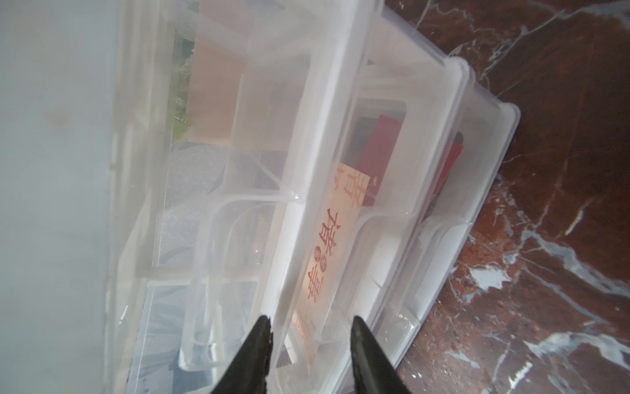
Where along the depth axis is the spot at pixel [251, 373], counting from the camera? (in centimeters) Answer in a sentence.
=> Looking through the camera, the spot at pixel [251, 373] is about 6.6 centimeters away.
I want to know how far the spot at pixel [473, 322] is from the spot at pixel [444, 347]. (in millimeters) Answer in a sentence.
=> The direct distance between the spot at pixel [473, 322] and the spot at pixel [444, 347] works out to 31 millimeters.
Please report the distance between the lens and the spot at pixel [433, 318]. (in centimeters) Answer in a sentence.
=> From where the picture was taken, the spot at pixel [433, 318] is about 17.5 centimeters away.
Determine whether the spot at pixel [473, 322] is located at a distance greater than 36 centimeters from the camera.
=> no
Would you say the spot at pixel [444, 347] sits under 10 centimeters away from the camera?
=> no
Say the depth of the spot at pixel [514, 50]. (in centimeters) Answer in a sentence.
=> Measured from the camera, the spot at pixel [514, 50] is 14.8 centimeters away.
